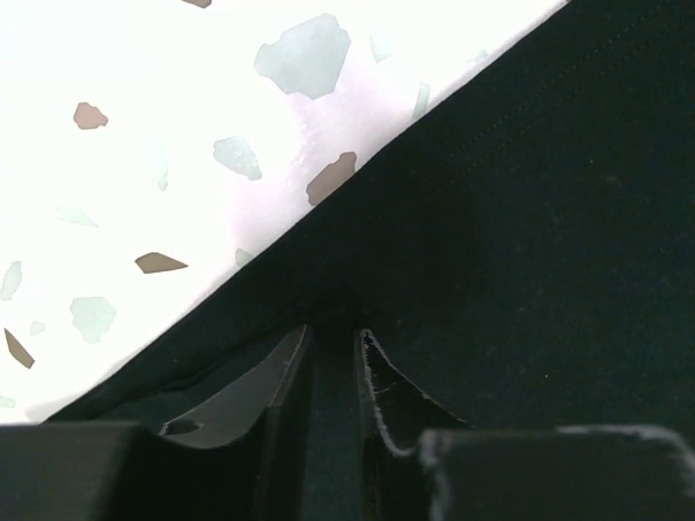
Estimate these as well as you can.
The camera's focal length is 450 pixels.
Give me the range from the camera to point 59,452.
About 3.2 cm from the camera.
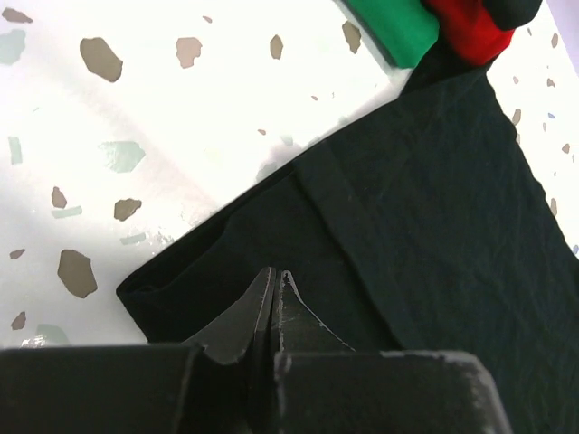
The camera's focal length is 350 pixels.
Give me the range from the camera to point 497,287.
About 30.6 cm from the camera.
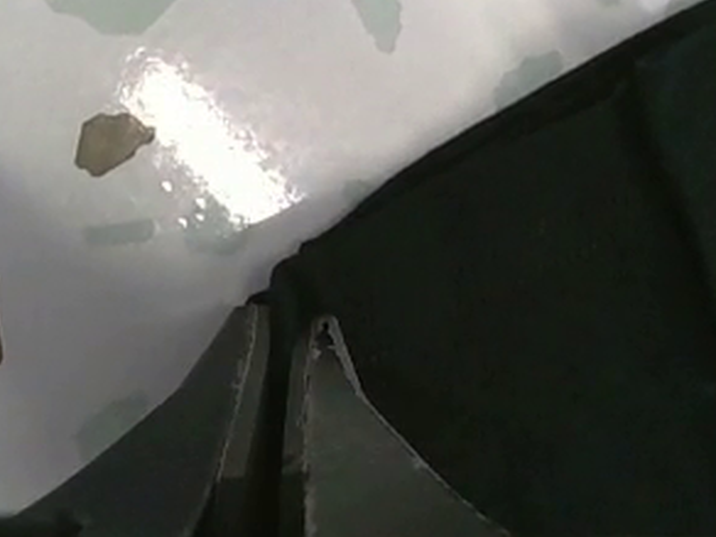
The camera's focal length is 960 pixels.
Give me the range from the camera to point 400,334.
About 16.0 cm from the camera.
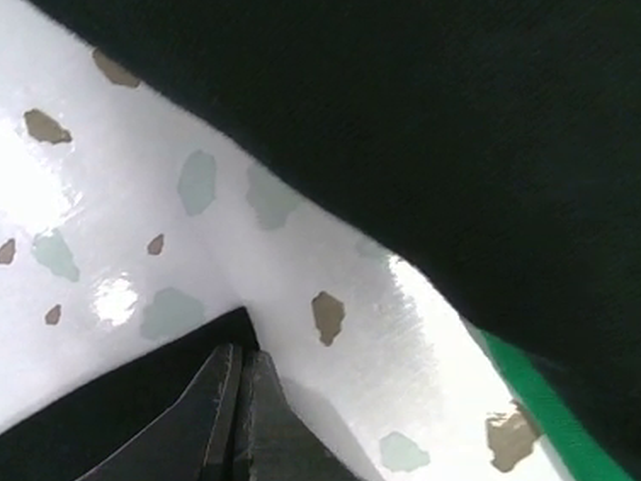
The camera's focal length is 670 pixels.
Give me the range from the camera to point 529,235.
About 7.2 cm from the camera.
